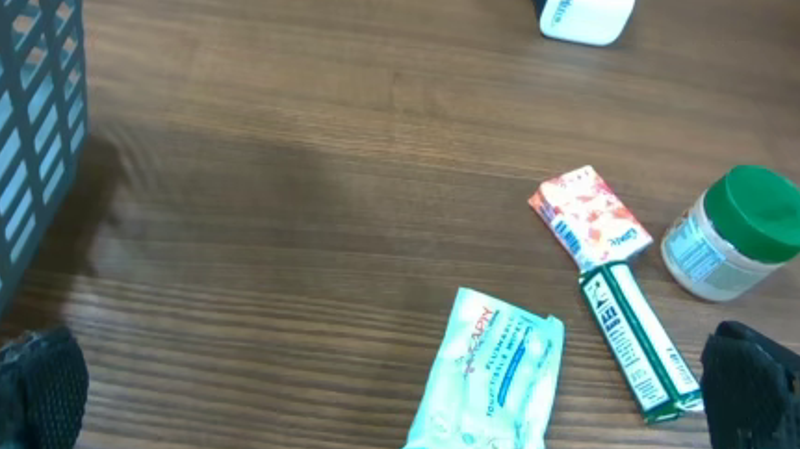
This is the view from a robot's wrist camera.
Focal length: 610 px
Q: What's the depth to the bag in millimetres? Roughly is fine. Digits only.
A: 307
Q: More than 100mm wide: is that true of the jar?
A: No
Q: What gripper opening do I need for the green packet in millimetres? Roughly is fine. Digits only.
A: 34
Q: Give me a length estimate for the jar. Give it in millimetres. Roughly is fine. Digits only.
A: 99
